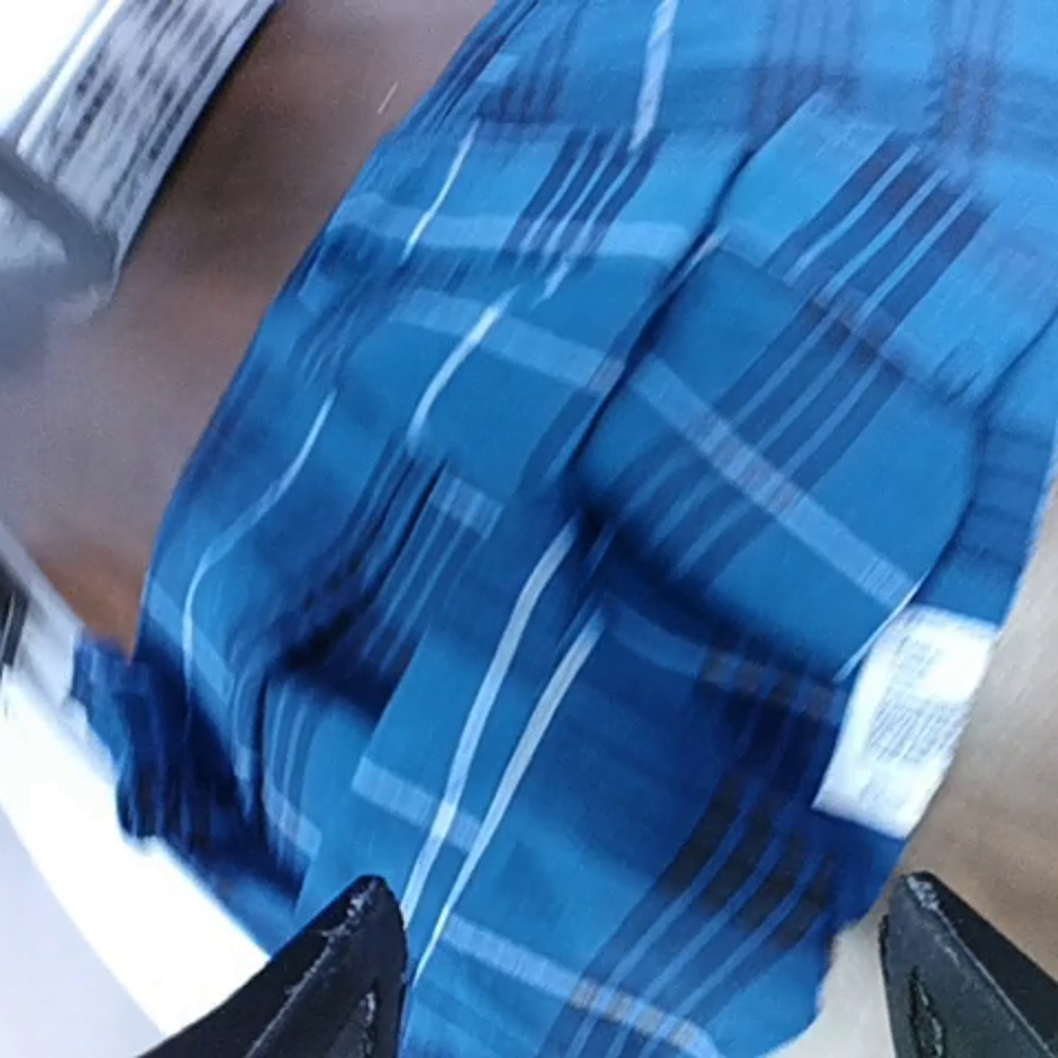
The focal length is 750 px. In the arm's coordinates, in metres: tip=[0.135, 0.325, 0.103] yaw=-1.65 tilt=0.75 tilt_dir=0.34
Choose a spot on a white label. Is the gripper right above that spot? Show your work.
White label: pixel (909, 717)
Where the gripper would land: (753, 844)
Gap right in the image ≈ 0.034 m
Gap up in the image ≈ 0.027 m
Image right, in the arm's axes = (cos(yaw), sin(yaw)) = (cos(-1.65), sin(-1.65)) = (-0.079, -0.997)
Image up, in the arm's axes = (-sin(yaw), cos(yaw)) = (0.997, -0.079)
Move = gap right × image right + gap up × image up = 0.034 × (-0.079, -0.997) + 0.027 × (0.997, -0.079) = (0.024, -0.036) m
Target = tip + move = (0.135, 0.325) + (0.024, -0.036) = (0.159, 0.289) m
Distance to move = √(0.024² + (-0.036)²) = 0.043 m
Lined up (within 0.02 m)? 0.043 ≥ 0.02, so no
